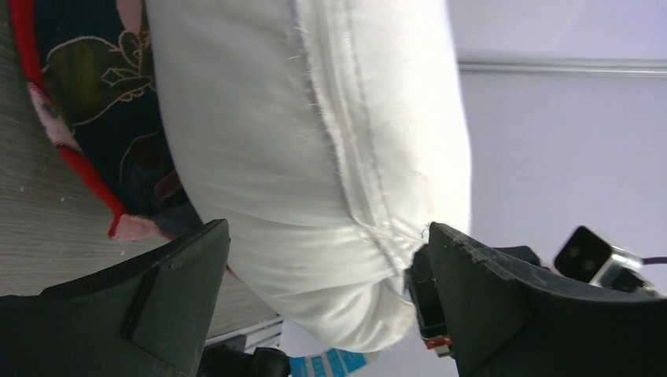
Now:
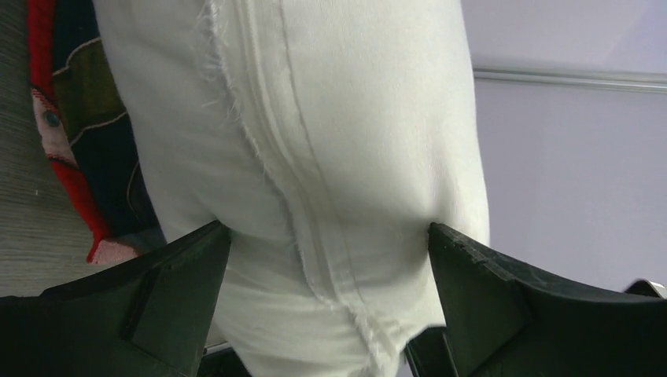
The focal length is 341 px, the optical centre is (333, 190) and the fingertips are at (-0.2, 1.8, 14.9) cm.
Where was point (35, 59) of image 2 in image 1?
[25, 55]
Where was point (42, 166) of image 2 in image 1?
[28, 163]
